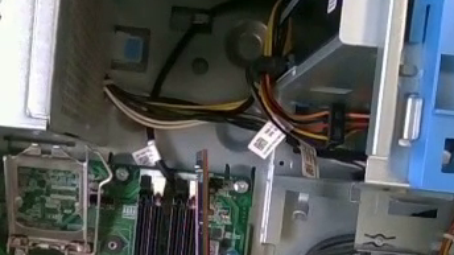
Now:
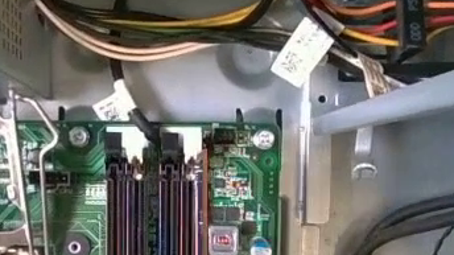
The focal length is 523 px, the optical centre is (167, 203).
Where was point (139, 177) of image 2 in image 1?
[159, 204]
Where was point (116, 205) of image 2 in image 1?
[143, 221]
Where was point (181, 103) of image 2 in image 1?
[189, 157]
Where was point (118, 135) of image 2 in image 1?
[149, 177]
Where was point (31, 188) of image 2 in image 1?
[89, 205]
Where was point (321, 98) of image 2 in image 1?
[281, 162]
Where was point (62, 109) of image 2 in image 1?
[111, 153]
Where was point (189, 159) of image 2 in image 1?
[192, 196]
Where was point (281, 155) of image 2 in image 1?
[252, 197]
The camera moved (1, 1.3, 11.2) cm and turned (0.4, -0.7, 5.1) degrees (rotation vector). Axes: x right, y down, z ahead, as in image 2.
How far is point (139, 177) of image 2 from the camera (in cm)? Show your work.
In image 1: (159, 204)
Lens distortion: small
Without the rotation = (159, 204) rotated by (-0.4, 0.7, -5.1) degrees = (166, 208)
Disparity in y = 208 - 177 = 31 px
Pixels from centre = 208 - 203 = 5 px
Depth = (focal length * move down - pixels from centre * move ahead) / disparity = (523 * 1.3 - 5 * 11.2) / 31 = (679.9 - 56) / 31 = 623.9 / 31 = 20.1 cm
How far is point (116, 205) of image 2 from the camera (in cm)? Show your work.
In image 1: (143, 221)
Lens distortion: small
Without the rotation = (143, 221) rotated by (-0.4, 0.7, -5.1) degrees = (151, 226)
Disparity in x = 151 - 116 = 35 px
Pixels from centre = 151 - 167 = -16 px
Depth = (focal length * move right - pixels from centre * move ahead) / disparity = (523 * 1 - (-16) * 11.2) / 35 = (523 - (-179.2)) / 35 = 702.2 / 35 = 20.1 cm
